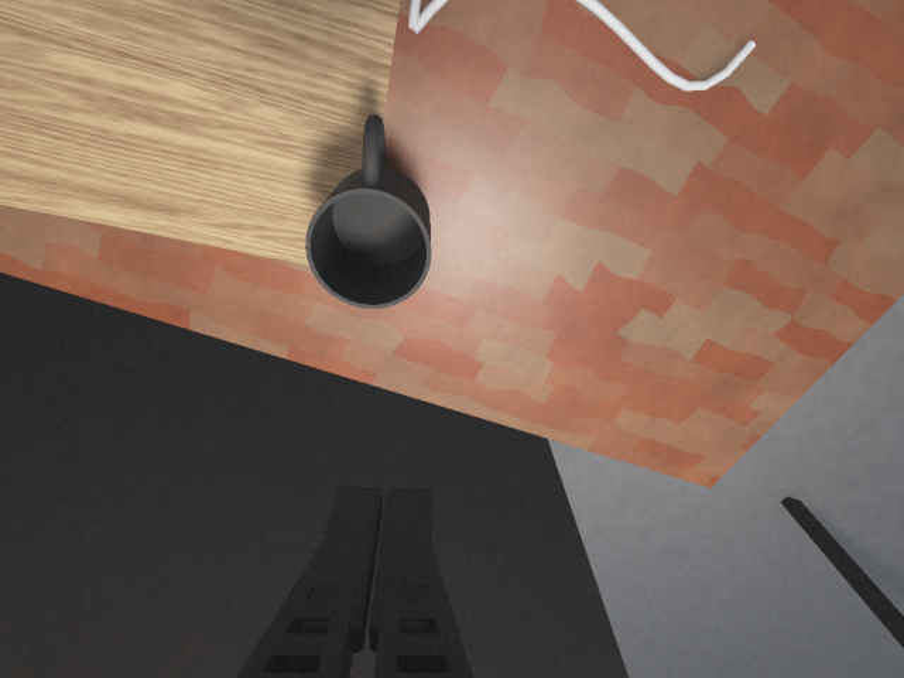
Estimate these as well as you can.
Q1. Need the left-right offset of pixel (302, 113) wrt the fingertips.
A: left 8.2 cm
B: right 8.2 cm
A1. A

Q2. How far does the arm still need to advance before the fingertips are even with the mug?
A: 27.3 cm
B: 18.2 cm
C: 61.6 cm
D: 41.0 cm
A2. A

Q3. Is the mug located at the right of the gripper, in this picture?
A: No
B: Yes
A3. A

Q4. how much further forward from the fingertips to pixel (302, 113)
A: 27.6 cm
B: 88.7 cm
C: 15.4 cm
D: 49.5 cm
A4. A

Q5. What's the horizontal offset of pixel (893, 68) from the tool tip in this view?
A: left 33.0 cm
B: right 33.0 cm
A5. B

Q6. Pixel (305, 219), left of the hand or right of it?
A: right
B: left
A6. B

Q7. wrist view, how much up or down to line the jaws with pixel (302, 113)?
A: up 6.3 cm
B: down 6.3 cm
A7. A

